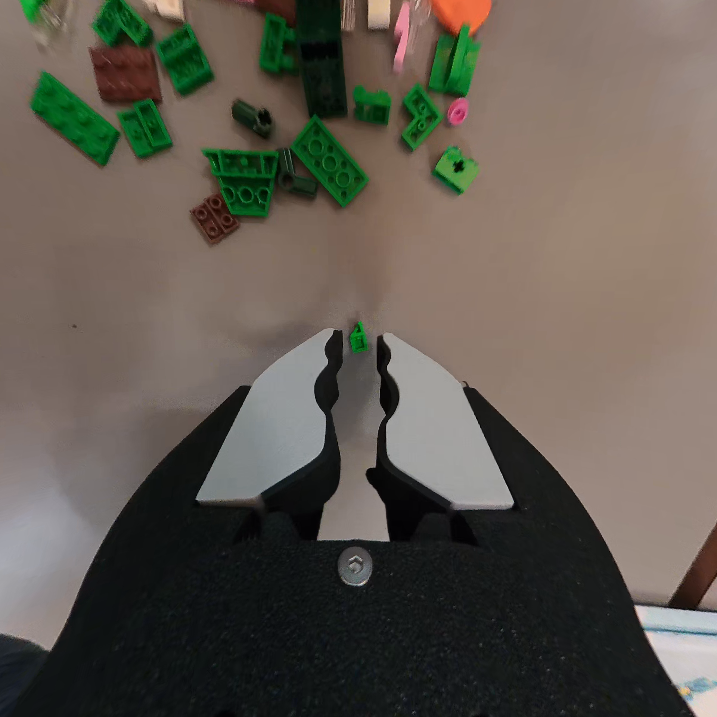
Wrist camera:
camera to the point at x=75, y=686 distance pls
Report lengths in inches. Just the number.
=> 1.5
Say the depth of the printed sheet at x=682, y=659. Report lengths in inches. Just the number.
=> 8.4
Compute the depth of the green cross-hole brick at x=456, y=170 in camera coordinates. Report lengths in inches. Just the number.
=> 5.0
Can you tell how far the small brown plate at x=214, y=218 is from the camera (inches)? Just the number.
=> 5.4
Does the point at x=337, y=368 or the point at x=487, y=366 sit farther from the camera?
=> point at x=487, y=366
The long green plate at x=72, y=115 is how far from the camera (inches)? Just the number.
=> 4.9
